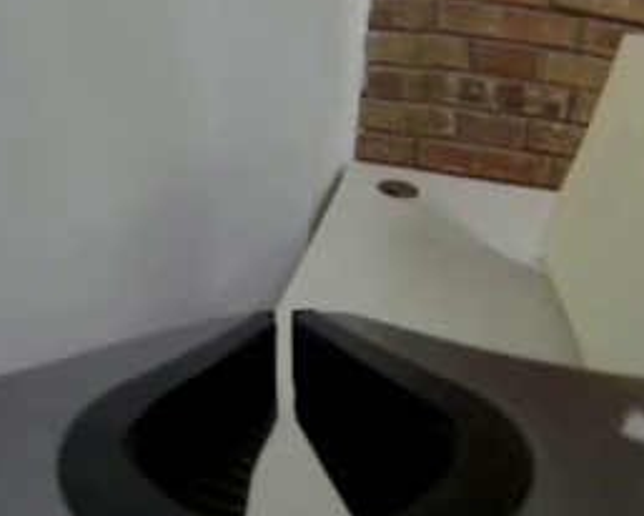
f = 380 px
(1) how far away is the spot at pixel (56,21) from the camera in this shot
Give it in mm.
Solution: about 182 mm
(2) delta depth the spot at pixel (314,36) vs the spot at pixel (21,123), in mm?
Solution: about 199 mm
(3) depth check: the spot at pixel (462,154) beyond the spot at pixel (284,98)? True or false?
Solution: true
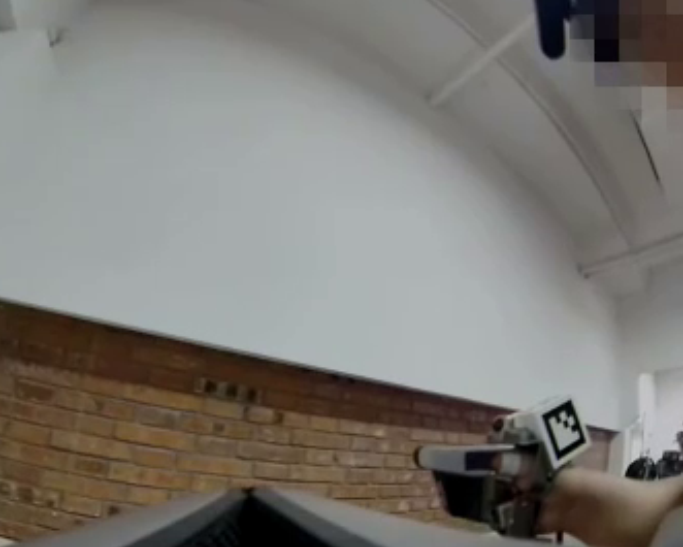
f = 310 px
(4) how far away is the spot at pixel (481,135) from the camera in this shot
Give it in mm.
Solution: about 2177 mm
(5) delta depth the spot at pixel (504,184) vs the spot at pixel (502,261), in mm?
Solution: about 417 mm
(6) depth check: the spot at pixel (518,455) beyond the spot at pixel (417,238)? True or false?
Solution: false
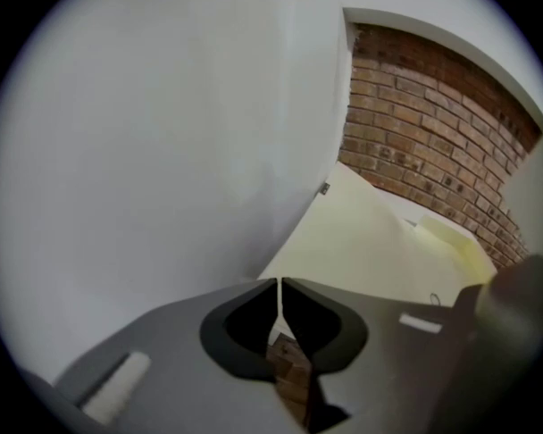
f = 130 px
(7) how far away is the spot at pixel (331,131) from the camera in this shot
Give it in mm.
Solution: about 368 mm
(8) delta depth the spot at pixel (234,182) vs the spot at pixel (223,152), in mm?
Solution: about 30 mm
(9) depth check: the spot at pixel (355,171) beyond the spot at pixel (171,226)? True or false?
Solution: true
